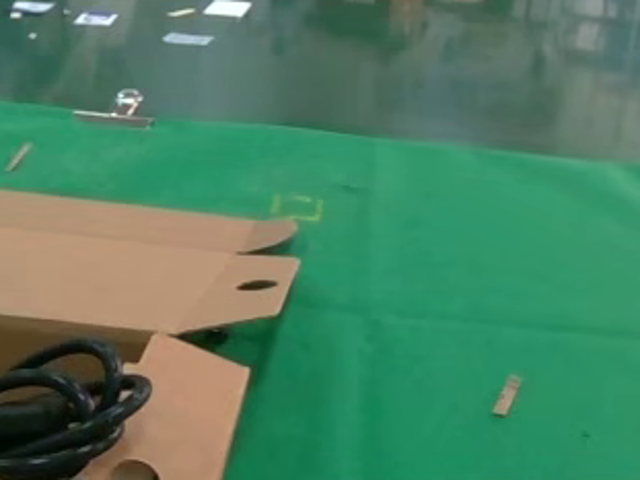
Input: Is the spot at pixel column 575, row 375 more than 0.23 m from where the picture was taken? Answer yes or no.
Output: yes
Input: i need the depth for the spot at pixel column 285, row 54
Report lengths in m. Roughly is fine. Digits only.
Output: 3.1
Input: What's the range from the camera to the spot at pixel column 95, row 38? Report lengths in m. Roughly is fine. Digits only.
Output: 3.1
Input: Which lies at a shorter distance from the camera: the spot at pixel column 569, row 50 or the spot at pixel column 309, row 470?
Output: spot at pixel column 309, row 470
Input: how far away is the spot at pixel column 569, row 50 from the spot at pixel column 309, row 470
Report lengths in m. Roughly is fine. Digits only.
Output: 3.3
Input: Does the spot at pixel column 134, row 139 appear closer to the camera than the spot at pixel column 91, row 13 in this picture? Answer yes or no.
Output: yes
